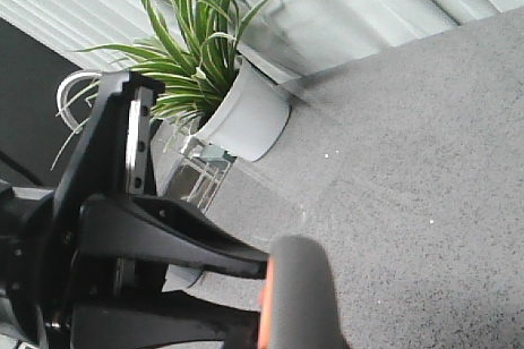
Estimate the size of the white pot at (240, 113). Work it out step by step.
Actual size ~ 15.3 cm
Edge pixels: (227, 151), (271, 82)
Apparent size = sqrt((271 - 227)**2 + (151 - 82)**2) = 82 px
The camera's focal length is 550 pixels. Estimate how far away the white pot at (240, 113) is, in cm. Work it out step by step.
Distance = focal length * actual size / apparent size = 550 * 15.3 / 82 = 102.6 cm
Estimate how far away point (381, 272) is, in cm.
57.5
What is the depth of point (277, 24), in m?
0.931
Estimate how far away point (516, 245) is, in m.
0.446
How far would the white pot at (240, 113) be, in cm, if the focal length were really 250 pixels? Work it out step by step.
Distance = focal length * actual size / apparent size = 250 * 15.3 / 82 = 46.6 cm
